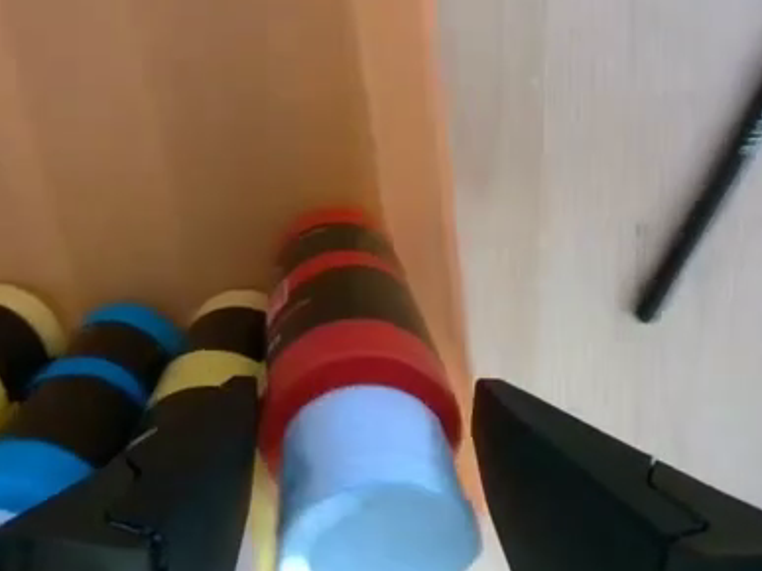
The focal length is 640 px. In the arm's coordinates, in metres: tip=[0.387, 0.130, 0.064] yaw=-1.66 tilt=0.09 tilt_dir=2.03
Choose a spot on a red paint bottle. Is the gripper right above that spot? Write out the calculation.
Red paint bottle: at (349, 357)
Spot straight below the gripper: (364, 404)
Error right in the picture: about -0.002 m
Error up in the picture: about 0.014 m
Picture right, in the arm's axes = (cos(yaw), sin(yaw)) = (cos(-1.66), sin(-1.66)) = (-0.089, -0.996)
Picture up, in the arm's axes = (-sin(yaw), cos(yaw)) = (0.996, -0.089)
Move = error right * picture right + error up * picture up = -0.002 * (-0.089, -0.996) + 0.014 * (0.996, -0.089) = (0.014, 0.001) m
New position = tip + move = (0.387, 0.130) + (0.014, 0.001) = (0.401, 0.131) m
Distance to move = sqrt(0.014^2 + 0.001^2) = 0.014 m
Lined up (within 0.02 m)? 0.014 < 0.02, so yes
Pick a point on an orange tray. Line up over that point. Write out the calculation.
Orange tray: at (63, 109)
Spot straight below the gripper: (364, 404)
Error right in the picture: about -0.075 m
Error up in the picture: about 0.041 m
Picture right, in the arm's axes = (cos(yaw), sin(yaw)) = (cos(-1.66), sin(-1.66)) = (-0.089, -0.996)
Picture up, in the arm's axes = (-sin(yaw), cos(yaw)) = (0.996, -0.089)
Move = error right * picture right + error up * picture up = -0.075 * (-0.089, -0.996) + 0.041 * (0.996, -0.089) = (0.048, 0.071) m
New position = tip + move = (0.387, 0.130) + (0.048, 0.071) = (0.435, 0.201) m
Distance to move = sqrt(0.048^2 + 0.071^2) = 0.086 m
Lined up before moving (within 0.02 m)? 0.086 >= 0.02, so no
